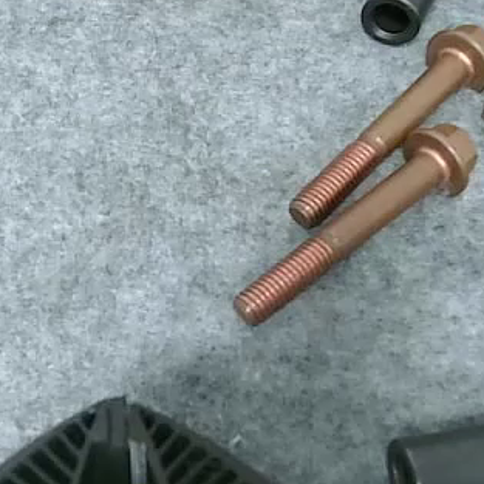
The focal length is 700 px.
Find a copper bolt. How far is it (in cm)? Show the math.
Location: (441, 153)
Edges: (266, 319), (467, 135)
Size in pixels = √((467 − 266)² + (319 − 135)²) = 273 px
Physical size ≈ 7.0 cm
Depth = focal length × physical size / size in pixels = 700 × 7.0 / 273 = 17.9 cm
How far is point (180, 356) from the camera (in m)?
0.18
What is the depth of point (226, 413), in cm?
17.0
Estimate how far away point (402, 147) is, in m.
0.19
